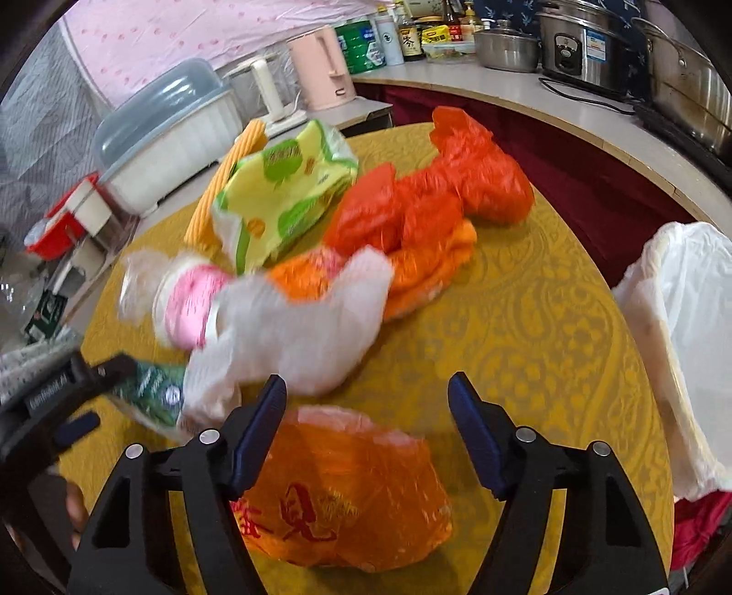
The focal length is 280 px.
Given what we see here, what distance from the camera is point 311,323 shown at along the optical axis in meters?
0.13

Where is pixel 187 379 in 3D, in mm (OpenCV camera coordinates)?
(-98, 39, 128)

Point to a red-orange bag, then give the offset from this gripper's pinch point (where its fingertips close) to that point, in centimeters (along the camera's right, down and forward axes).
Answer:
[439,197], offset (4.2, -10.3, 2.9)

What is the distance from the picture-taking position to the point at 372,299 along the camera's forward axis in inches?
5.78

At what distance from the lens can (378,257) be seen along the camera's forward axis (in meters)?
0.16

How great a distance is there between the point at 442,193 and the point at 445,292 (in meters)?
0.06

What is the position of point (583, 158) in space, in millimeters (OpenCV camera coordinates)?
(354, -246, 316)

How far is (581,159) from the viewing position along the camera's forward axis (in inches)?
12.66

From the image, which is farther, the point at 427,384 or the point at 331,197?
the point at 331,197

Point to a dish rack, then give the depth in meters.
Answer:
[169, 142], 0.444 meters

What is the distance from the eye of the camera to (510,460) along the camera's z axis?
63mm

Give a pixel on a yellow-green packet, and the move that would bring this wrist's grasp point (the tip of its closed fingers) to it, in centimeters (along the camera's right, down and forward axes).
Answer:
[284, 188], offset (-7.3, -13.9, 9.2)

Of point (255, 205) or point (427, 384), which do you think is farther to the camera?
point (255, 205)

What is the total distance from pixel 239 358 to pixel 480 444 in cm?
10.6

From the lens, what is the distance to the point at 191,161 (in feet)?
1.71

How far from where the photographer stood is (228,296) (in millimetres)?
122

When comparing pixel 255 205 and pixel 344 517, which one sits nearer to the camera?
pixel 344 517

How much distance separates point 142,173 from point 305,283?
626 mm

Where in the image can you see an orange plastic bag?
(352,499)

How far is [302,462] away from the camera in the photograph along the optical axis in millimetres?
106

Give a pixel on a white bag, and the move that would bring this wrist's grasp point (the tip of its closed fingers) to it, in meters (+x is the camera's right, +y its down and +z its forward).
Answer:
(298, 330), offset (-0.033, -0.026, -0.004)

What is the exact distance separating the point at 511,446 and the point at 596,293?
155 millimetres
